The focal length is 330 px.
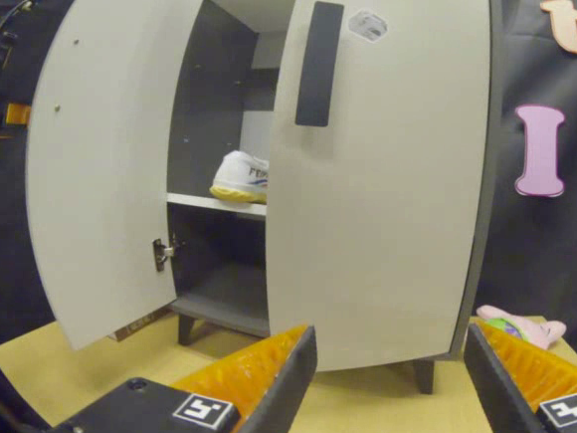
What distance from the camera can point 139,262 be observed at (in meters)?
0.522

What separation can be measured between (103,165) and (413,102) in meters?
0.430

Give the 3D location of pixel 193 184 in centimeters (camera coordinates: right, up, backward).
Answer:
(-18.9, 7.1, -62.5)

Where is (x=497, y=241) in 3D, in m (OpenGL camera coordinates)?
(0.549, -0.071, -0.737)

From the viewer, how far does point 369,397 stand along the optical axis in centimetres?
48.5

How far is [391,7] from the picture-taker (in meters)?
0.294

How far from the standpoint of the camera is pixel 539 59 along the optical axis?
1.942 ft

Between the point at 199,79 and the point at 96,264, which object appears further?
the point at 199,79

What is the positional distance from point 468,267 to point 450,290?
1.66 inches

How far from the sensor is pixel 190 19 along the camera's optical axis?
0.473 metres

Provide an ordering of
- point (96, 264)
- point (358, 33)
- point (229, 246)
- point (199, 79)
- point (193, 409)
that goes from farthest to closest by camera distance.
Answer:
1. point (229, 246)
2. point (199, 79)
3. point (96, 264)
4. point (358, 33)
5. point (193, 409)

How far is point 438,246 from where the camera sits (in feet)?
1.196

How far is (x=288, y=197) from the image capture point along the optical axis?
355 millimetres

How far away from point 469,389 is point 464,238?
370mm

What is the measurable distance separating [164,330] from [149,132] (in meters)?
0.524

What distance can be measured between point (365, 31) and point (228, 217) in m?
0.557

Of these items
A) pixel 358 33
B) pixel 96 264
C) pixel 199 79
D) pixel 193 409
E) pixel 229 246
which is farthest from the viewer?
pixel 229 246

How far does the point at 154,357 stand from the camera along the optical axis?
61.7 centimetres

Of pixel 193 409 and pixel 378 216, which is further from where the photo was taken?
pixel 378 216

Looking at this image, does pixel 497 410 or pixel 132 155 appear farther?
pixel 132 155

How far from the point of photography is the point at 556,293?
68.8cm

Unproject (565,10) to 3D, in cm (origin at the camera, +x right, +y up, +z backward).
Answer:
(72.4, 72.1, -50.5)

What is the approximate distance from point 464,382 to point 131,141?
0.759 meters
